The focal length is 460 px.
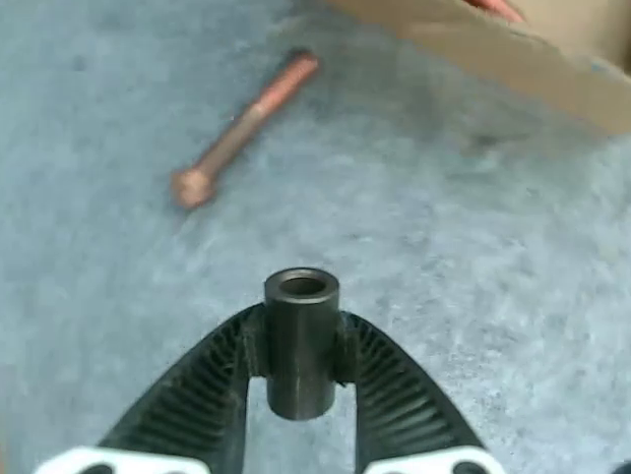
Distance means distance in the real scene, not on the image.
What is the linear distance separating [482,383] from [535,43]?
0.130 m

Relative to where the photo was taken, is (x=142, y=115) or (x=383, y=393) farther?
(x=142, y=115)

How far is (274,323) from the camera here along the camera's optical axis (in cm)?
11.1

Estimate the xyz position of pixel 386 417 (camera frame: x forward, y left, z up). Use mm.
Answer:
(87, -14, -34)

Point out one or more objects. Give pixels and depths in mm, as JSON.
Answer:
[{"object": "black sleeve", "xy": [300, 347], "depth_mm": 111}, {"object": "bolt", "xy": [244, 127], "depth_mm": 182}]

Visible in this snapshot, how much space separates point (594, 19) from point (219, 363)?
0.188 metres

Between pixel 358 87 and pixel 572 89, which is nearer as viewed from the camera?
pixel 572 89

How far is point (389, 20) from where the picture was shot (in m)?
0.170

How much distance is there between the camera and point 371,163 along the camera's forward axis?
187 millimetres

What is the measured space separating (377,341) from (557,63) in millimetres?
101

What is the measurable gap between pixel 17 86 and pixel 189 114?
0.074m

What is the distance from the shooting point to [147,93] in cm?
19.1

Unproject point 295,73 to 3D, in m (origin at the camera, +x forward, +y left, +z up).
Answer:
(0.181, 0.008, 0.065)

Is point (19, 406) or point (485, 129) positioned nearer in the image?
point (485, 129)

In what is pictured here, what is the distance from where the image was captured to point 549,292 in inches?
7.28

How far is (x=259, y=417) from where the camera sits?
0.645 feet

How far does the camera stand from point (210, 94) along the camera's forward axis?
190 mm

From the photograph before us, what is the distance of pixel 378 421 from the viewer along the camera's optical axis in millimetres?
86
